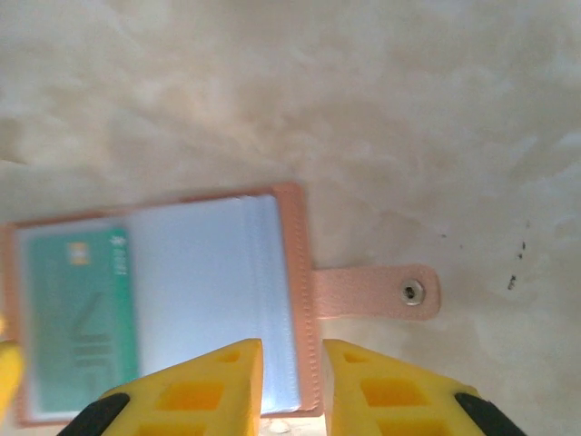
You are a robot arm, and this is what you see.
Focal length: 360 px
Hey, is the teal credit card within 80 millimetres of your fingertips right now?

No.

